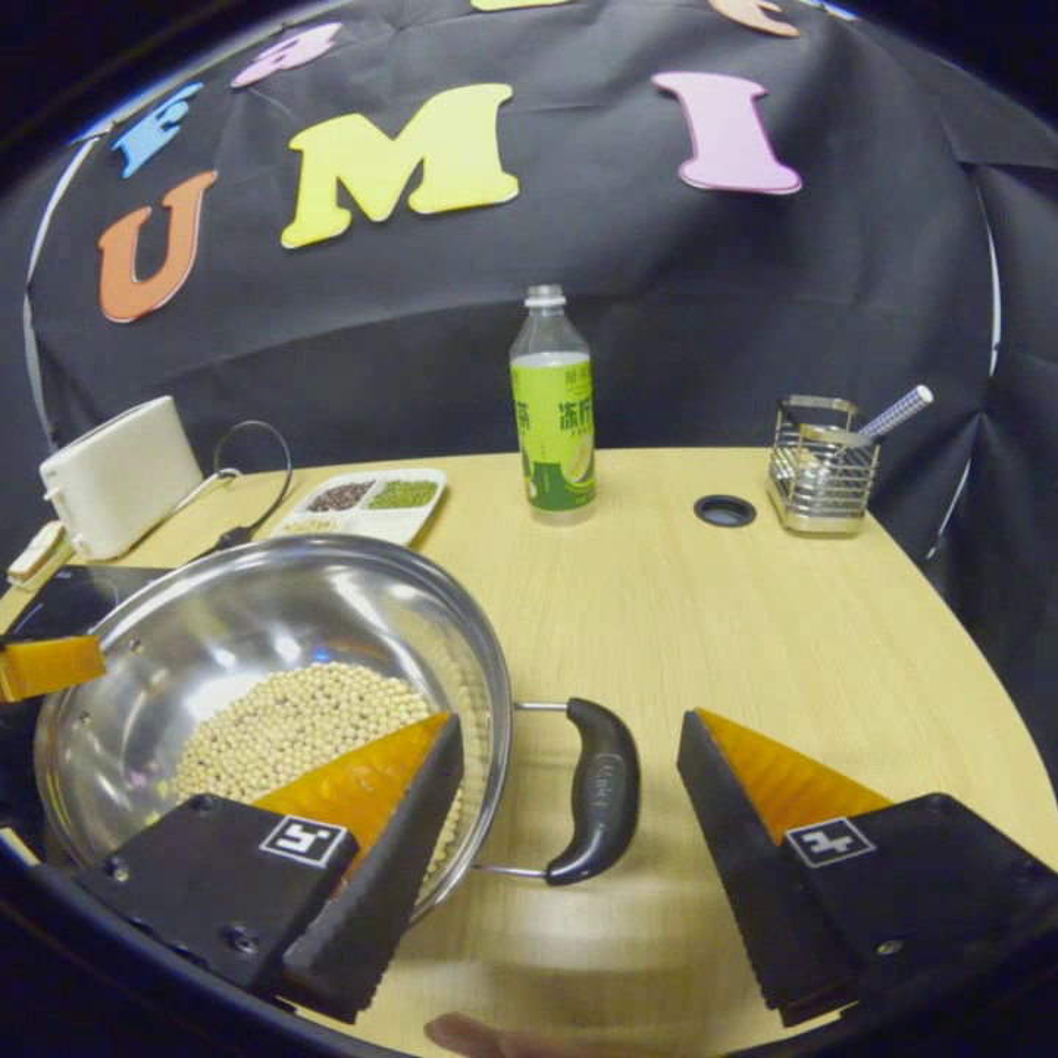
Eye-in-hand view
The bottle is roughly 6 centimetres across.
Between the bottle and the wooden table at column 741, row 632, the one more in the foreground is the wooden table.
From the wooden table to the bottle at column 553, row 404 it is 22 centimetres.
